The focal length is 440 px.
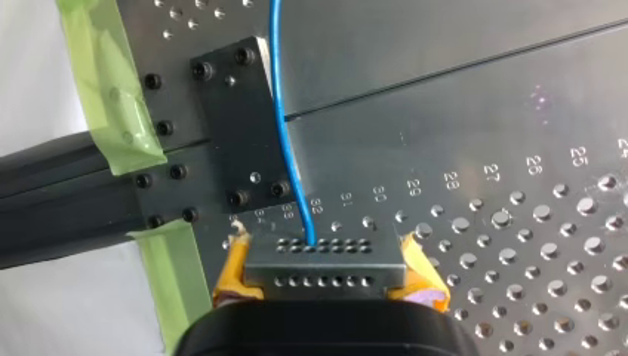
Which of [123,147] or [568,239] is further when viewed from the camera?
[123,147]

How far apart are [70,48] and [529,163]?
30.3 cm

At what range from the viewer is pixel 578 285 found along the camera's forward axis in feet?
0.745

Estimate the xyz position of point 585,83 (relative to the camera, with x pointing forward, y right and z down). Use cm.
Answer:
(21.0, 12.6, -5.0)

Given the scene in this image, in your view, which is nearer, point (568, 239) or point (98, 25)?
point (568, 239)

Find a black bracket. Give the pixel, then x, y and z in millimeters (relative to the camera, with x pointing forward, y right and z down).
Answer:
(239, 141), at (276, -48, -30)

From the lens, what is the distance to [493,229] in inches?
9.30

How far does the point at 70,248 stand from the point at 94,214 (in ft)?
0.124

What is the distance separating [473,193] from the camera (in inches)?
9.32

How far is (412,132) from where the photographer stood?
242 mm

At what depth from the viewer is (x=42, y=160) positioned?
13.85 inches

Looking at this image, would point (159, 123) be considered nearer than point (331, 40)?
No

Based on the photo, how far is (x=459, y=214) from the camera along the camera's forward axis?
0.241 metres

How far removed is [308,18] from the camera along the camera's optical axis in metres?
0.250

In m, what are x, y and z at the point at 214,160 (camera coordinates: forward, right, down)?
(0.289, -0.066, -0.019)

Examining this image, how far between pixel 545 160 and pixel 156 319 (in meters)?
0.281

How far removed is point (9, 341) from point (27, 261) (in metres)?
0.091

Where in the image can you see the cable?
[283, 125]

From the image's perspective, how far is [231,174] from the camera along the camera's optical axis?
283mm
